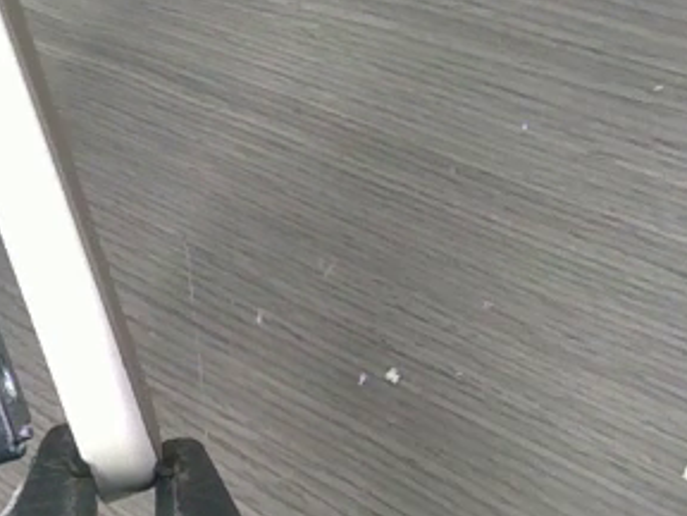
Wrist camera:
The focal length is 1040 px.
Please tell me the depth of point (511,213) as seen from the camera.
about 27.7 cm
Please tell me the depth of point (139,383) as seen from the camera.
about 12.4 cm
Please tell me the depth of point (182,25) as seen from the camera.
about 32.8 cm
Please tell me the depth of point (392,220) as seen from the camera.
about 28.5 cm
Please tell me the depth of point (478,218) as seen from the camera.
about 27.9 cm
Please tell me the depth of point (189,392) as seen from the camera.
about 28.4 cm
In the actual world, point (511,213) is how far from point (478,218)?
about 0.8 cm
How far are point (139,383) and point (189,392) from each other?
about 16.3 cm
